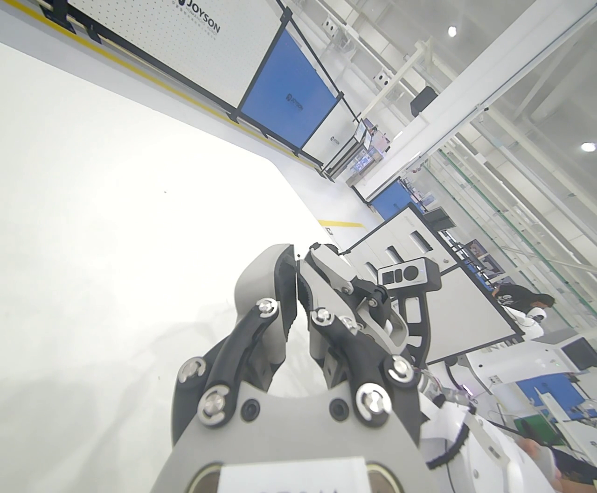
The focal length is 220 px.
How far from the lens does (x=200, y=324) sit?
8.65 inches

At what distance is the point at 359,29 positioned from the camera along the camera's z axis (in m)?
4.47

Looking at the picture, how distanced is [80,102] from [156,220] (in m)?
0.21

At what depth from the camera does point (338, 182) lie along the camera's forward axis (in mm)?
3766

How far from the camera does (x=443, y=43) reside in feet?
11.80

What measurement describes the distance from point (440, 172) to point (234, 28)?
15.256 ft

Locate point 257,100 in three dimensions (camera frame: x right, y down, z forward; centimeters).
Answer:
(-39.6, -162.1, 212.7)

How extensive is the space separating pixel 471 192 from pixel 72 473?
5.88 metres

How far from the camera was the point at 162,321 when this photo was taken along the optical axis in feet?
0.65

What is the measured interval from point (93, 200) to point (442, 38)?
5789 millimetres

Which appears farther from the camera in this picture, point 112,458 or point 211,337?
point 211,337

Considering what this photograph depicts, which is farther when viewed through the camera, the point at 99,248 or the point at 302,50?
the point at 302,50

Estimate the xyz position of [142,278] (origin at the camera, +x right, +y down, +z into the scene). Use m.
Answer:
(-0.153, 0.019, 0.208)

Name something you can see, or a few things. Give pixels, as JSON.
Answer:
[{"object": "tie", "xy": [297, 255]}]

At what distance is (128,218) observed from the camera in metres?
0.23

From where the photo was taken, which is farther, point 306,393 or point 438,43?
point 438,43

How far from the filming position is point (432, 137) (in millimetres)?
3087

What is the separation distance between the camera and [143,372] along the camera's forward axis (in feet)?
0.55
